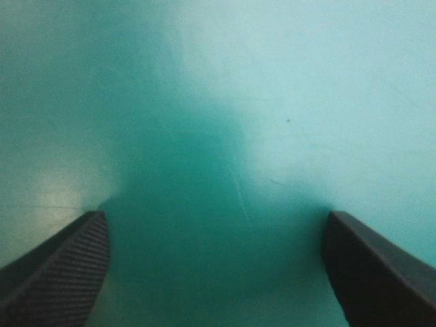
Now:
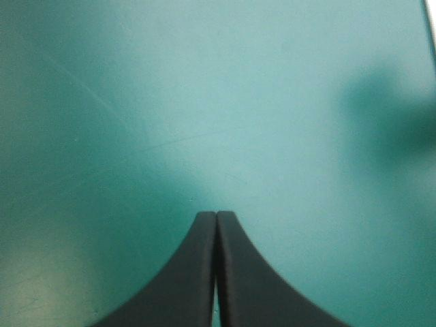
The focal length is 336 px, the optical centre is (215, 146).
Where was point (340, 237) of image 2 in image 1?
out of view
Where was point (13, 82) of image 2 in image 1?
out of view
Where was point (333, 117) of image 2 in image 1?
out of view
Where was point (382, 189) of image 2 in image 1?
out of view
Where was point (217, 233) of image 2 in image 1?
on the gripper
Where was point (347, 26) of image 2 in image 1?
out of view
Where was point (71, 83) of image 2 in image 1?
out of view
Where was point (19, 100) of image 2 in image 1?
out of view
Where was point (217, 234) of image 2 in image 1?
on the gripper
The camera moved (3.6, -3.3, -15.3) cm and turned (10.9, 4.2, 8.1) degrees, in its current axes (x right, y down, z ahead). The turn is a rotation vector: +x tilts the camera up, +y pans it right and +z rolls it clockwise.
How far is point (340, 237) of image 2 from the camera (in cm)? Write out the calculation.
Same point in image 1: out of view, so can't triangulate
Depth ≈ 27.6 cm
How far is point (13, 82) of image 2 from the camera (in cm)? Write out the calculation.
Same point in image 1: out of view, so can't triangulate
Depth ≈ 26.8 cm
